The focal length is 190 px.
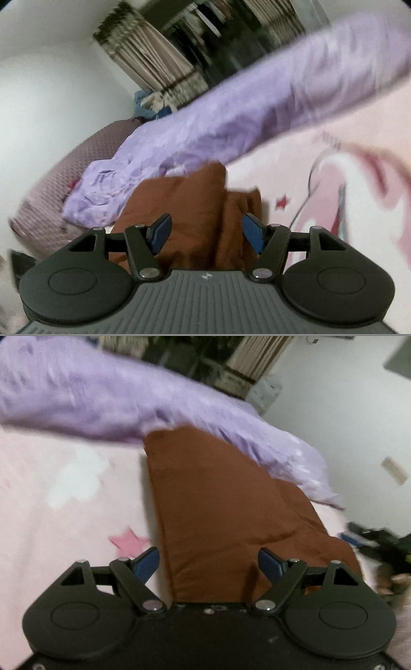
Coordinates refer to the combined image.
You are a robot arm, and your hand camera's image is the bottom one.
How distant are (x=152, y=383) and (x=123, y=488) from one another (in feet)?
1.623

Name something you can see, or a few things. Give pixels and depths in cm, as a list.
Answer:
- folded brown padded garment [221, 510]: 19.7 cm
- pink bed cover [64, 495]: 21.9 cm
- crumpled purple quilt [103, 400]: 36.1 cm

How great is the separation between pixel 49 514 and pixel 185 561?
19.9cm

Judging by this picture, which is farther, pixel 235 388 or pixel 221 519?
pixel 235 388

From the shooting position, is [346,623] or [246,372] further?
[246,372]

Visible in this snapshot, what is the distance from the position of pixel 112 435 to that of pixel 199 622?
420mm

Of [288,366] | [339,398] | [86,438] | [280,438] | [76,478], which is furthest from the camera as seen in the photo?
[288,366]

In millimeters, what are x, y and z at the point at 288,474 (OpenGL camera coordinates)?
(264, 90, -610)

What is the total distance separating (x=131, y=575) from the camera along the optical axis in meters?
0.076

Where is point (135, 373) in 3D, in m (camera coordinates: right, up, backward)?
(-0.287, 0.481, -0.556)

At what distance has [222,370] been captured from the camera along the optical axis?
2044 millimetres

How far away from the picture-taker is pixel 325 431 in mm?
1501

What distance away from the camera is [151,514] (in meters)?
0.291

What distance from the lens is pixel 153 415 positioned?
424 mm

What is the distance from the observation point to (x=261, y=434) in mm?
718

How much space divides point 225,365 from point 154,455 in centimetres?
239.9

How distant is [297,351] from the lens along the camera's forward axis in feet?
5.863

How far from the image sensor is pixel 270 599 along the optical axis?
0.202ft
